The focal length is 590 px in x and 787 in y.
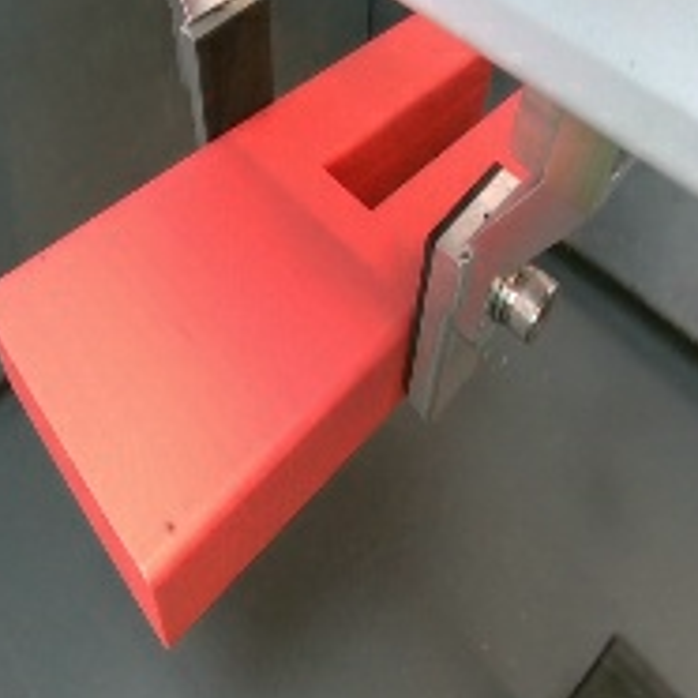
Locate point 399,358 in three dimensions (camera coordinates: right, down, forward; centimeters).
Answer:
(1.1, 0.2, 13.0)

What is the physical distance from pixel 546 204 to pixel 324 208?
0.171 ft

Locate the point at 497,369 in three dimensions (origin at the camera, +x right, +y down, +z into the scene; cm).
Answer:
(6.1, 0.7, 25.0)

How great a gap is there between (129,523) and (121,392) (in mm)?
22

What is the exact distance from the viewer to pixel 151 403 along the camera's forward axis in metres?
0.109

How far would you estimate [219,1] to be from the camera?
14.2 centimetres

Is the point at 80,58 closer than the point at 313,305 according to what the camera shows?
No

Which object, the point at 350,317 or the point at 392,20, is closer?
the point at 350,317

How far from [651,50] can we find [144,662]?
7.38 inches

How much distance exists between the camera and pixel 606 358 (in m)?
0.256

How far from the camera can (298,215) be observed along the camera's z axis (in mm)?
139

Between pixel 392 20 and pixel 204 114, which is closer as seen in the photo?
pixel 204 114

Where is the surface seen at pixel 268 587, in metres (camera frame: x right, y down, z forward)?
(-0.028, 0.063, 0.201)

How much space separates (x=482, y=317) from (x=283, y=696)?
11.9cm

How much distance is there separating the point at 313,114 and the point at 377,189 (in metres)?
0.025

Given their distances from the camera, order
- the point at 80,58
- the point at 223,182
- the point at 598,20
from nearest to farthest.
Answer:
the point at 598,20 → the point at 223,182 → the point at 80,58

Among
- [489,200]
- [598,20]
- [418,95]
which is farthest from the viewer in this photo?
[418,95]

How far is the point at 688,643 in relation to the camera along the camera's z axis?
0.200m

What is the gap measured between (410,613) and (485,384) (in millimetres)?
81

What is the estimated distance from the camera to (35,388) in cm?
10.8

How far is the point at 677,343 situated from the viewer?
25.8 centimetres

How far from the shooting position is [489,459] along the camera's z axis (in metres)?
0.230

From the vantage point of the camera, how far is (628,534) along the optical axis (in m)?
0.218
